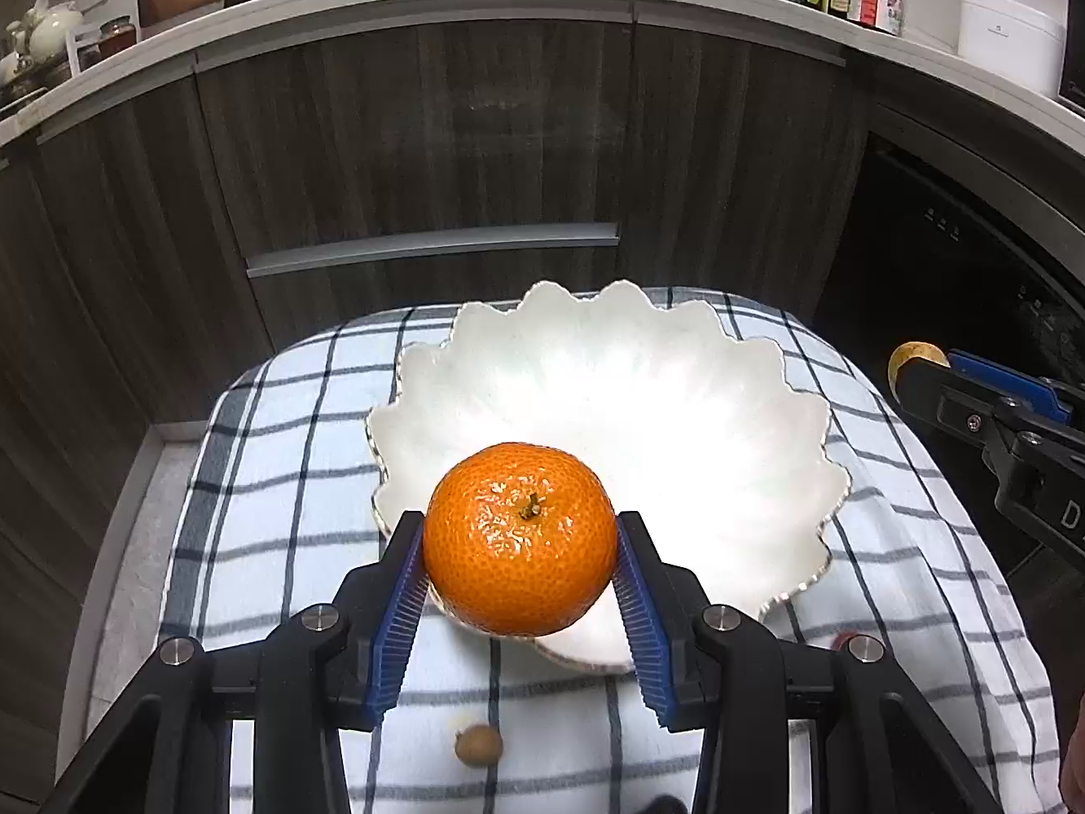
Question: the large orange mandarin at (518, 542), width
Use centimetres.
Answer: 4.1 centimetres.

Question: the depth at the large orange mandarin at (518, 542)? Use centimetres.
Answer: 9.5 centimetres.

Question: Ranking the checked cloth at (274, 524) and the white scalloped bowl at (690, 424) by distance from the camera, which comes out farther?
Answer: The white scalloped bowl.

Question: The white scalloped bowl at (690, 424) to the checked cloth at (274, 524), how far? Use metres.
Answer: 0.301 metres.

